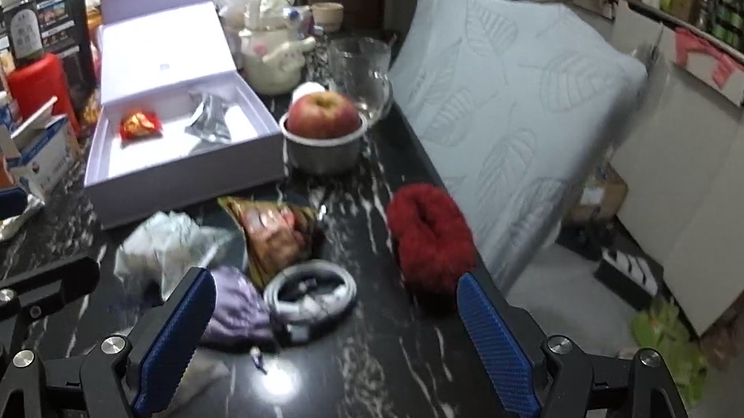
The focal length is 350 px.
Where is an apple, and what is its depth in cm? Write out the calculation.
Pixel: (326, 114)
Opposite edges: (288, 115), (359, 115)
Size in pixels = 359 - 288 = 71 px
True size ≈ 7.5 cm
Depth = focal length × true size / size in pixels = 350 × 7.5 / 71 = 37.0 cm
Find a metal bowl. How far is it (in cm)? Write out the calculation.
Pixel: (310, 155)
Opposite edges: (286, 145), (361, 145)
Size in pixels = 361 - 286 = 75 px
True size ≈ 8.2 cm
Depth = focal length × true size / size in pixels = 350 × 8.2 / 75 = 38.3 cm
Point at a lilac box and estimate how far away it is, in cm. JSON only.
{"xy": [161, 36], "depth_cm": 53.0}
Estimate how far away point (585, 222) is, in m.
1.274
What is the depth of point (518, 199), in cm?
39.1
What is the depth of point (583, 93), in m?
0.315
